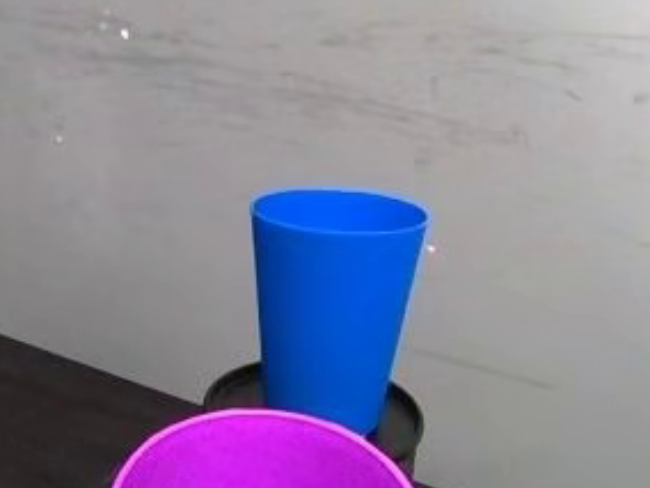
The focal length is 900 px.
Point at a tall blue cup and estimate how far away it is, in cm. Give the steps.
Location: (335, 248)
Opposite edges: (257, 286), (401, 320)
Apparent size = sqrt((401 - 257)^2 + (320 - 286)^2) = 148 px
Actual size: about 5.2 cm
Distance from the camera = focal length * actual size / apparent size = 900 * 5.2 / 148 = 31.6 cm
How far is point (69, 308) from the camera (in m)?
1.003
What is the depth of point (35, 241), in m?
1.007
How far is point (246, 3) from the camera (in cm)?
77.2
